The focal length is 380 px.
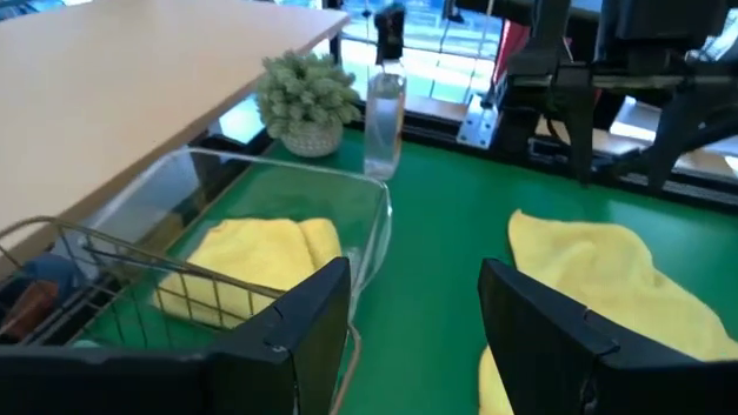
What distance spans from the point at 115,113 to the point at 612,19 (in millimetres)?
708

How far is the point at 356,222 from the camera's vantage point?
19.03 inches

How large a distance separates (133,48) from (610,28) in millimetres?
953

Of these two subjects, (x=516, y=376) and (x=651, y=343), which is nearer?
(x=651, y=343)

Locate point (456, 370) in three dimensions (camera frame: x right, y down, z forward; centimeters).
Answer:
(8.0, 15.0, 34.6)

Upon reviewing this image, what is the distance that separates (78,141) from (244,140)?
25.0cm

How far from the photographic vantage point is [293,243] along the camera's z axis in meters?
0.386

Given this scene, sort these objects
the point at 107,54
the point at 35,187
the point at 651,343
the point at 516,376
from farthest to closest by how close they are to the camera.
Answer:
the point at 107,54 > the point at 35,187 > the point at 516,376 > the point at 651,343

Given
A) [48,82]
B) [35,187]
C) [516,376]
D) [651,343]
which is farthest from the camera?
[48,82]

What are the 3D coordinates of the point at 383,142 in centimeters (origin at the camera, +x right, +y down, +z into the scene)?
(1.9, -8.7, 51.7)

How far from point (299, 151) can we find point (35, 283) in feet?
1.123

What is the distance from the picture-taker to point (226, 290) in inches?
13.27

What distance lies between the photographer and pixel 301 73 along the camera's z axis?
1.697 ft

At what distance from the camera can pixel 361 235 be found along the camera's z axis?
0.466 meters

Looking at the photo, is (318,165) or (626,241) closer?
(626,241)

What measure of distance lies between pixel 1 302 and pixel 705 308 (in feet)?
2.311

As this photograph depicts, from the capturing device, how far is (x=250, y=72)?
794 millimetres

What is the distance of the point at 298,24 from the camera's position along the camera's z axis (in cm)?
104.2

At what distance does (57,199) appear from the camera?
1.540 ft

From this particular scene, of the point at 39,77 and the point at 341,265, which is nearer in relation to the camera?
the point at 341,265

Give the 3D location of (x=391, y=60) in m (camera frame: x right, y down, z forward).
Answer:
(0.027, -0.176, 0.457)

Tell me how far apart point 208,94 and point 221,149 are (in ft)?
0.666

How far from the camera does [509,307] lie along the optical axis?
0.083 metres
